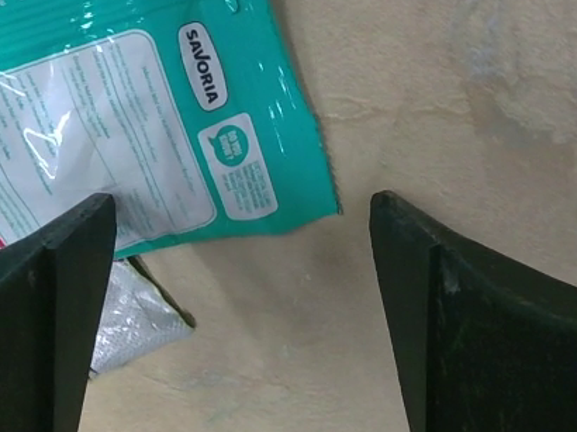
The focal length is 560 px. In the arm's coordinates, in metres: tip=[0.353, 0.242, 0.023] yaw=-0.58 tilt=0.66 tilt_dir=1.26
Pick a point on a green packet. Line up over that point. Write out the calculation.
Green packet: pixel (31, 30)
Spot straight below the gripper: (241, 202)
Offset right in the image ~ -0.046 m
Offset up in the image ~ 0.046 m
Image right, in the arm's axes = (cos(yaw), sin(yaw)) = (cos(-0.58), sin(-0.58)) = (0.836, -0.548)
Image up, in the arm's axes = (-sin(yaw), cos(yaw)) = (0.548, 0.836)
Move = offset right * image right + offset up * image up = -0.046 * (0.836, -0.548) + 0.046 * (0.548, 0.836) = (-0.013, 0.064) m
Target = tip + move = (0.353, 0.242) + (-0.013, 0.064) = (0.340, 0.306) m
Length of the move = sqrt((-0.013)**2 + 0.064**2) = 0.065 m
Already lined up (within 0.02 m)? 0.065 >= 0.02, so no
